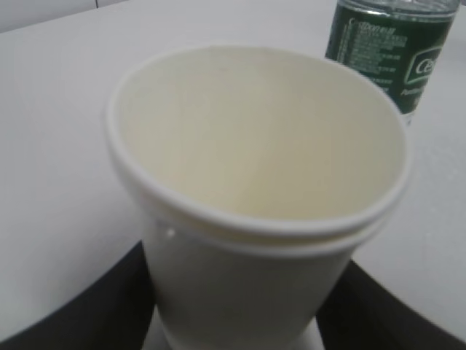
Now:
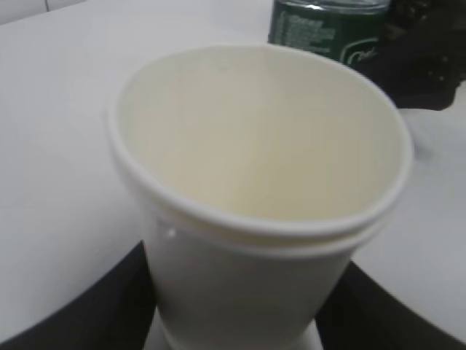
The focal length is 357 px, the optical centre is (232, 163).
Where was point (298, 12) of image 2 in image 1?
[369, 19]
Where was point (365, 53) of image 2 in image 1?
[433, 61]
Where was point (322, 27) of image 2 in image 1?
[394, 34]
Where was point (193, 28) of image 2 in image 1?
[238, 31]
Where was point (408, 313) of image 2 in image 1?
on the gripper
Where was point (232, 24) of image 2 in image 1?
[277, 27]
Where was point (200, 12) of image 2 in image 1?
[244, 15]
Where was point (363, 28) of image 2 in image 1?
[435, 36]
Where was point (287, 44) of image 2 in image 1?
[354, 50]
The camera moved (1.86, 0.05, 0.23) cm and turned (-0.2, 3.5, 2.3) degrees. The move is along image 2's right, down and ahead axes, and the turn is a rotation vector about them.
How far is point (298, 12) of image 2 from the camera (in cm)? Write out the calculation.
Same point in image 1: (369, 19)
Lens distortion: small
Corrected for the turn = (369, 19) rotated by (0.2, -3.5, -2.3) degrees = (339, 16)
Disparity in x = 339 - 298 = 41 px
Pixels from centre = 339 - 232 = 107 px
Depth = (focal length * move right - pixels from centre * move ahead) / disparity = (357 * 1.86 - 107 * 0.23) / 41 = (664.02 - 24.61) / 41 = 639.41 / 41 = 15.6 cm
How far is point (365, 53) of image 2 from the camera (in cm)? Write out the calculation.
Same point in image 1: (433, 61)
Lens distortion: small
Corrected for the turn = (433, 61) rotated by (0.2, -3.5, -2.3) degrees = (401, 56)
Disparity in x = 401 - 365 = 36 px
Pixels from centre = 401 - 232 = 169 px
Depth = (focal length * move right - pixels from centre * move ahead) / disparity = (357 * 1.86 - 169 * 0.23) / 36 = (664.02 - 38.87) / 36 = 625.15 / 36 = 17.4 cm
